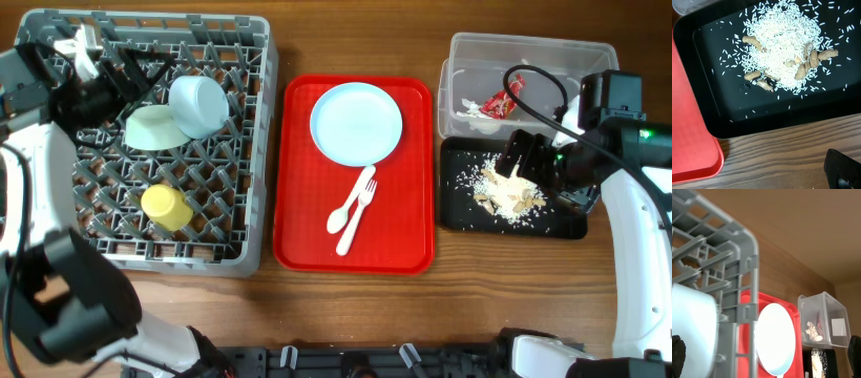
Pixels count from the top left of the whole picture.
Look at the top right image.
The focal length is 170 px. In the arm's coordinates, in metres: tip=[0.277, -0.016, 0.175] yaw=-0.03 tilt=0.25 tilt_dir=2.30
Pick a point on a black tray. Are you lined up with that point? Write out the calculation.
Black tray: at (733, 105)
Spot straight below the gripper: (763, 88)
Offset right in the picture ≈ -0.049 m
Offset up in the picture ≈ -0.031 m
Picture right, in the arm's axes = (cos(yaw), sin(yaw)) = (cos(-0.03), sin(-0.03)) = (1.000, -0.030)
Picture up, in the arm's axes = (-sin(yaw), cos(yaw)) = (0.030, 1.000)
Move = offset right · picture right + offset up · picture up = -0.049 · (1.000, -0.030) + (-0.031) · (0.030, 1.000) = (-0.050, -0.030) m
New position = tip + move = (0.277, -0.016) + (-0.050, -0.030) = (0.227, -0.046) m
Length of the move = √((-0.050)² + (-0.030)²) = 0.058 m
Lined up (within 0.02 m)? 0.058 ≥ 0.02, so no
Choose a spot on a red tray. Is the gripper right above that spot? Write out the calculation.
Red tray: at (681, 105)
Spot straight below the gripper: (763, 88)
Offset right in the picture ≈ -0.146 m
Offset up in the picture ≈ -0.037 m
Picture right, in the arm's axes = (cos(yaw), sin(yaw)) = (cos(-0.03), sin(-0.03)) = (1.000, -0.030)
Picture up, in the arm's axes = (-sin(yaw), cos(yaw)) = (0.030, 1.000)
Move = offset right · picture right + offset up · picture up = -0.146 · (1.000, -0.030) + (-0.037) · (0.030, 1.000) = (-0.147, -0.033) m
New position = tip + move = (0.277, -0.016) + (-0.147, -0.033) = (0.130, -0.049) m
Length of the move = √((-0.147)² + (-0.033)²) = 0.151 m
Lined up (within 0.02 m)? 0.151 ≥ 0.02, so no
